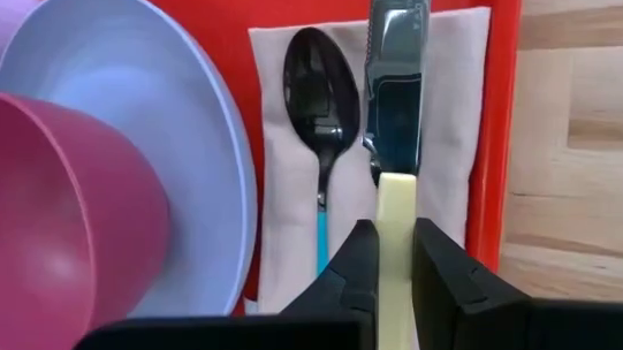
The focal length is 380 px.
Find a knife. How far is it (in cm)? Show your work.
Pixel: (410, 21)
Edges: (365, 69), (421, 73)
Apparent size = √((421 − 365)² + (73 − 69)²) = 56 px
True size ≈ 1.6 cm
Distance = focal length × true size ÷ apparent size = 380 × 1.6 ÷ 56 = 10.9 cm
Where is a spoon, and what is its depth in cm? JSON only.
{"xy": [320, 90], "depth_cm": 18.1}
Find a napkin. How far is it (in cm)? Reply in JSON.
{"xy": [458, 27], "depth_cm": 15.4}
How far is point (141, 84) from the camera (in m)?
0.263
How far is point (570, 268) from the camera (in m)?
0.169
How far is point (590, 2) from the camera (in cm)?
15.5
